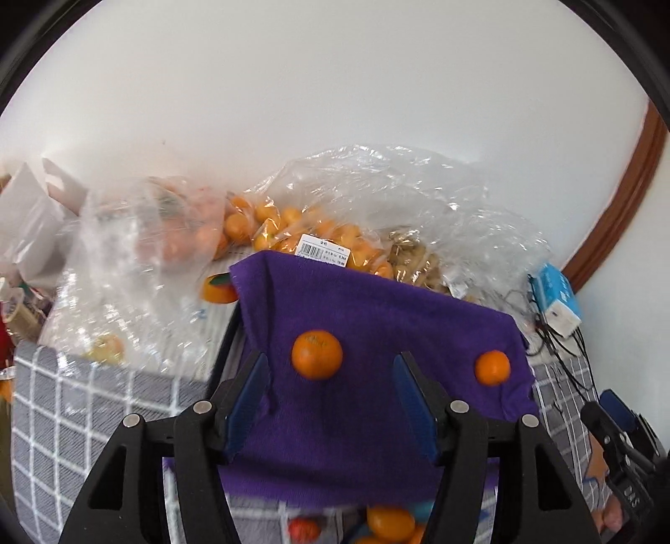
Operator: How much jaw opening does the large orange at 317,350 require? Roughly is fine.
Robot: 4 centimeters
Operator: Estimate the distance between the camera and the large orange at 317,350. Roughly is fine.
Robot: 20 centimeters
